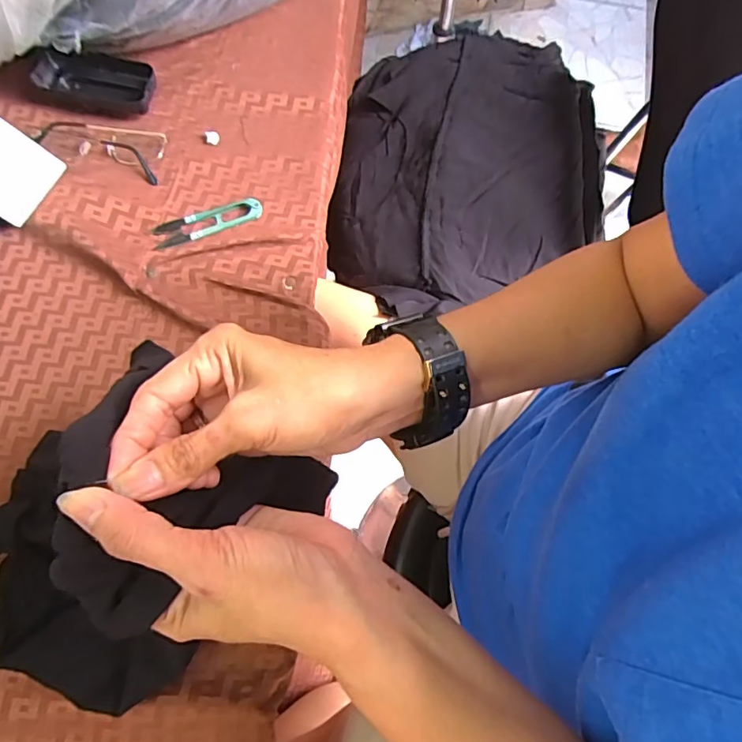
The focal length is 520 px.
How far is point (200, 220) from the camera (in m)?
0.47
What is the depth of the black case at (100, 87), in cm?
50.6
